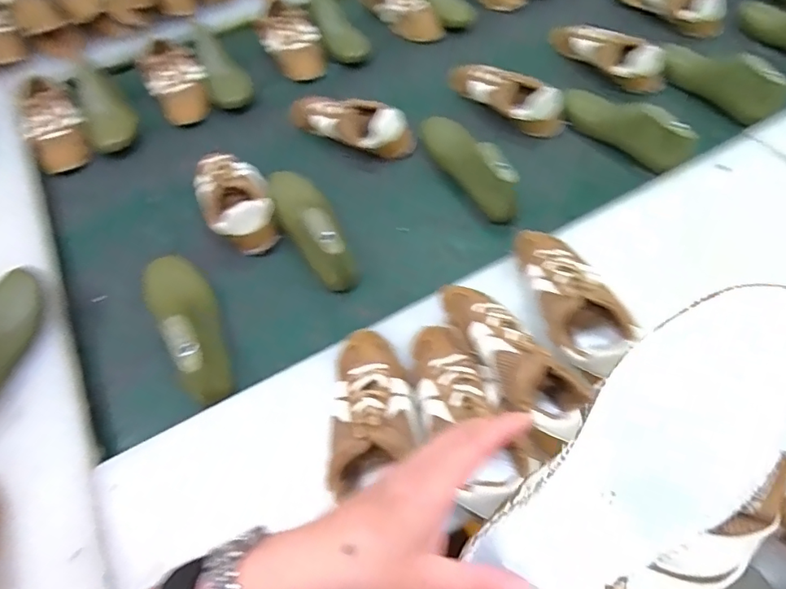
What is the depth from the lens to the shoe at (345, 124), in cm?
87.0
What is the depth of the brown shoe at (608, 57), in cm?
95.3
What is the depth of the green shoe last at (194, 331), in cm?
64.4
